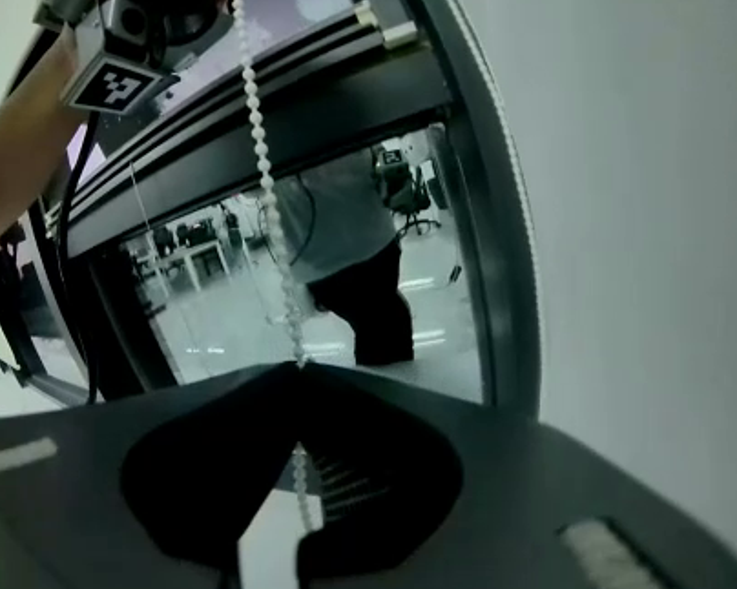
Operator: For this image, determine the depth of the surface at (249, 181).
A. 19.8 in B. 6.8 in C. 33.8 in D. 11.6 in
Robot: D
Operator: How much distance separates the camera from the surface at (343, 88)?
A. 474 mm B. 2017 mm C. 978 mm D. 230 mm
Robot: D
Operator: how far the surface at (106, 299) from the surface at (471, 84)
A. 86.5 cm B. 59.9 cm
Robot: A
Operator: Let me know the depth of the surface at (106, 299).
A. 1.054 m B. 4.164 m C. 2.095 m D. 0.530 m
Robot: D
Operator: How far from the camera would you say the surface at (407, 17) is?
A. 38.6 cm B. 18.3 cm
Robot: B
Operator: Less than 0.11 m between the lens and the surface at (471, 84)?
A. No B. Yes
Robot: A
